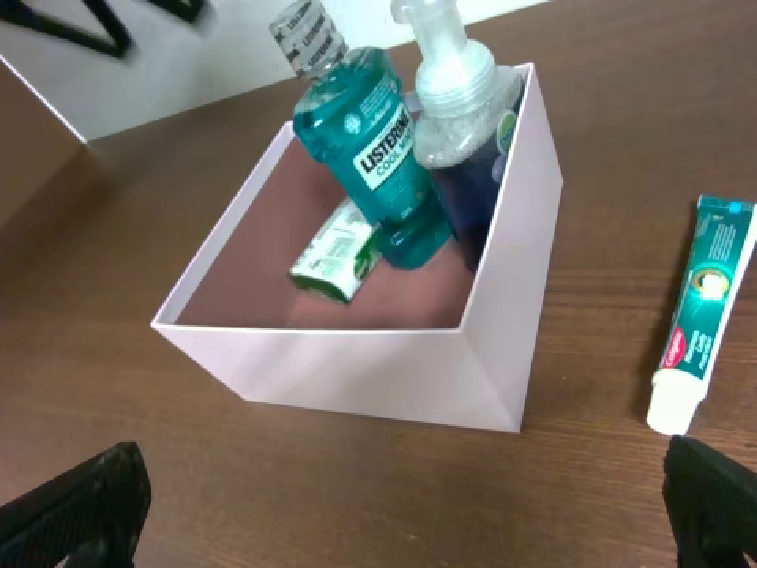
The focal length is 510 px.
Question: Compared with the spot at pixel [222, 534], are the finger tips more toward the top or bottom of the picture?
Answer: top

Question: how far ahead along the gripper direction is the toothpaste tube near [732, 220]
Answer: around 19.0 centimeters

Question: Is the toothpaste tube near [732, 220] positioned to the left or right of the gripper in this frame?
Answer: right

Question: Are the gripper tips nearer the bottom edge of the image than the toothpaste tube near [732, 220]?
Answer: yes

